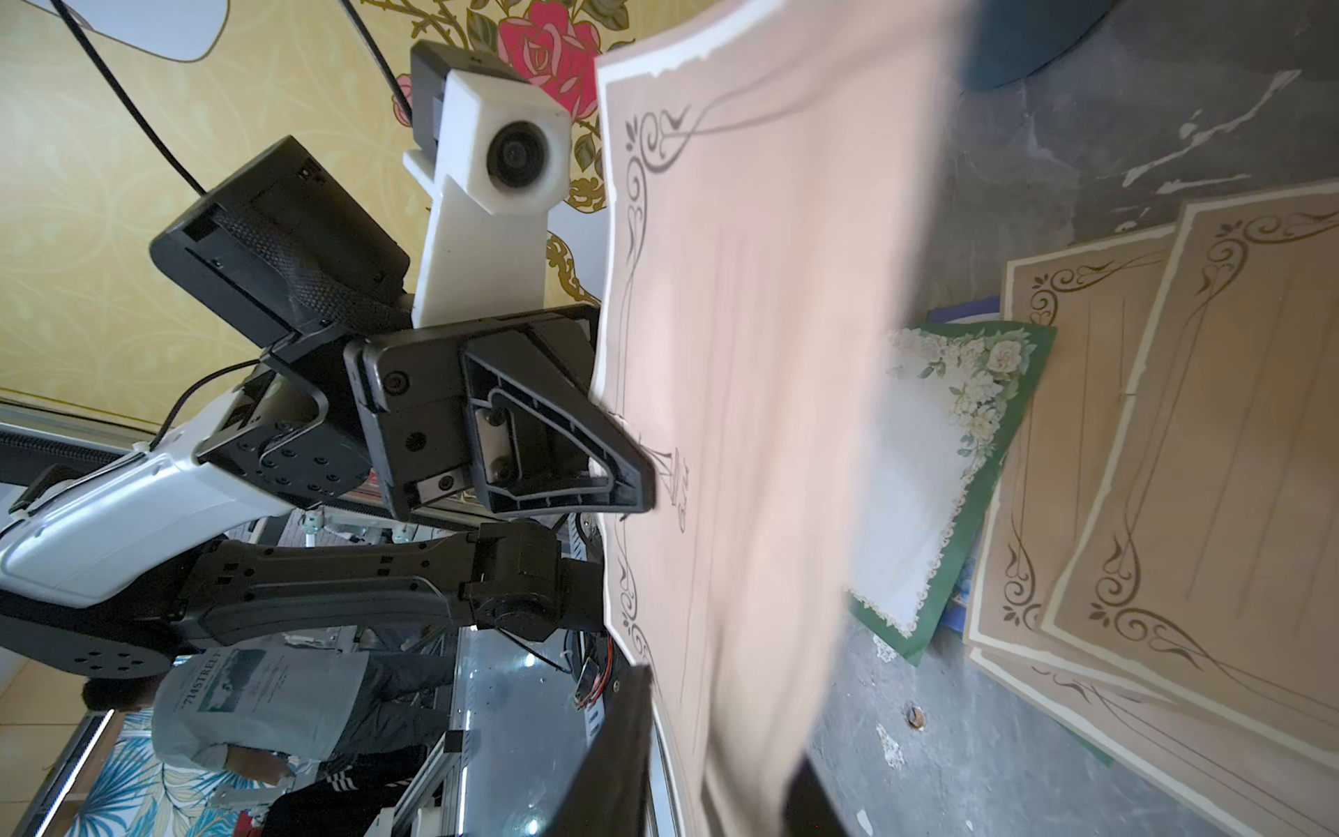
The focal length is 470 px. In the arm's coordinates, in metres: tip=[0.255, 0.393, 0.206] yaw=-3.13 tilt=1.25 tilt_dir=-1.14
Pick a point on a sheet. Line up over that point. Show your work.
Sheet: at (1197, 588)
Spot straight below the gripper: (1049, 730)
Error right in the image: about 0.066 m
Error up in the image: about 0.037 m
Image right, in the arm's axes = (cos(yaw), sin(yaw)) = (cos(-3.13), sin(-3.13)) = (-1.000, -0.012)
Image up, in the arm's axes = (-sin(yaw), cos(yaw)) = (0.012, -1.000)
Move = error right * image right + error up * image up = 0.066 * (-1.000, -0.012) + 0.037 * (0.012, -1.000) = (-0.066, -0.038) m
Target = tip + move = (0.255, 0.393) + (-0.066, -0.038) = (0.189, 0.355) m
Length of the move = sqrt((-0.066)^2 + (-0.038)^2) = 0.076 m
Lined up to begin with (within 0.02 m)? 0.076 >= 0.02, so no
